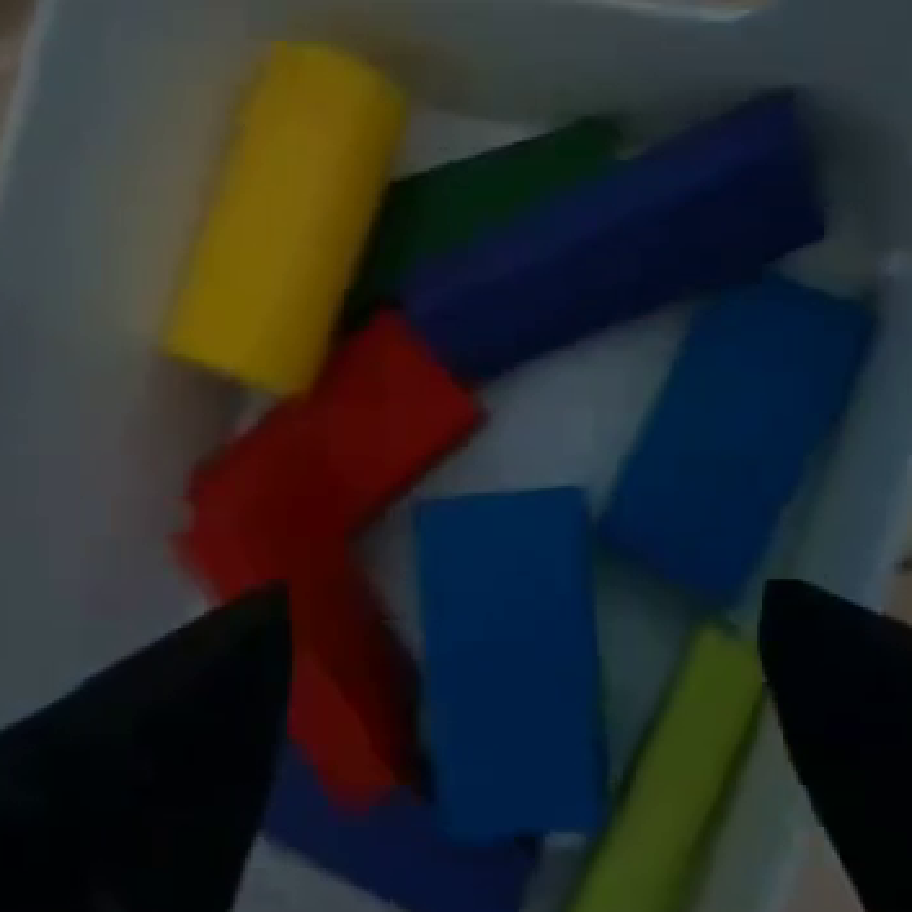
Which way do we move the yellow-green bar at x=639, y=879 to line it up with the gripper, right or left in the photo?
left
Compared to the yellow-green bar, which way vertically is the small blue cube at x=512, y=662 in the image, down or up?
up
